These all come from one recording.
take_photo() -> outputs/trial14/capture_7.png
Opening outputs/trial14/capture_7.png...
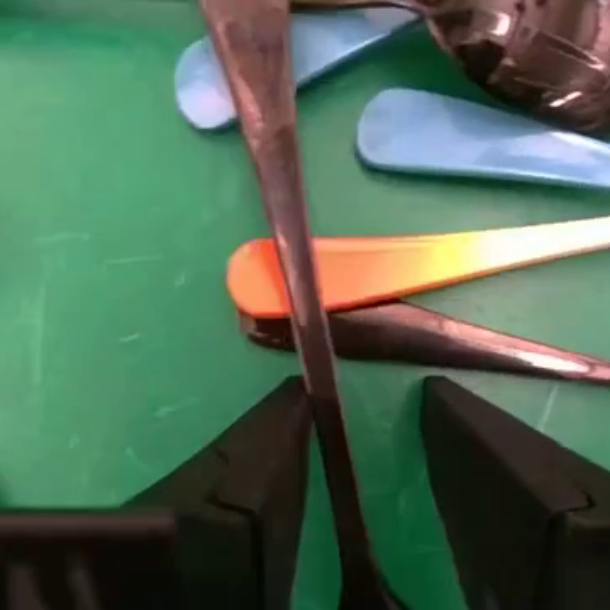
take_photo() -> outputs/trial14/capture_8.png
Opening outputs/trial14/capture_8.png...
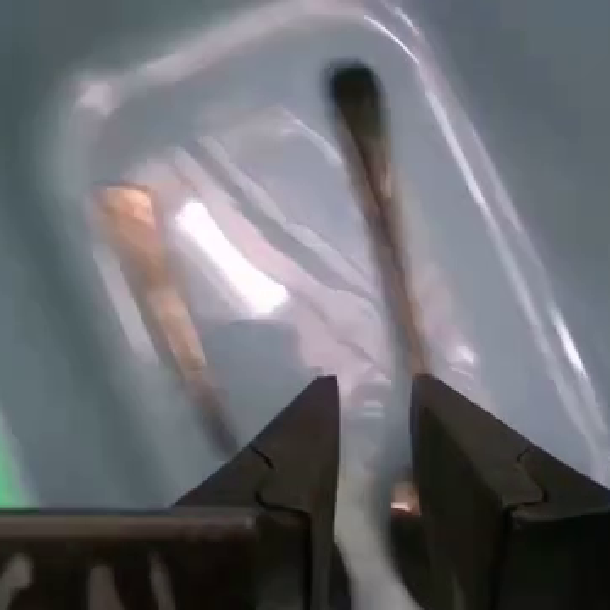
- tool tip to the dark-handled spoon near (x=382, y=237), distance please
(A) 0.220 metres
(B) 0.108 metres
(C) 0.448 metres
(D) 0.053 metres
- B
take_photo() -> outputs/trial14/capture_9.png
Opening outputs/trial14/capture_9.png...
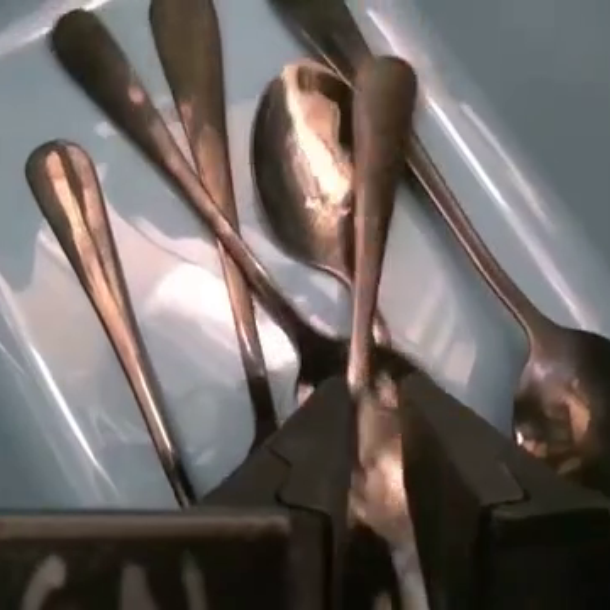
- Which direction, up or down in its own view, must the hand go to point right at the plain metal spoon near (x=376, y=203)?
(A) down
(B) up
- B
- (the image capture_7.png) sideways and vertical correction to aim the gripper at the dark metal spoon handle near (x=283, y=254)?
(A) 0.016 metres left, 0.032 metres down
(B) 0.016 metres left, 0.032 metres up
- B
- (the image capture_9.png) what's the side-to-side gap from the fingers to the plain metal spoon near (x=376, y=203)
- 0.006 metres right
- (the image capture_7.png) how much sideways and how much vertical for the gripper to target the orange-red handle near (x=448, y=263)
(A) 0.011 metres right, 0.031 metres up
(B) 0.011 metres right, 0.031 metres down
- A
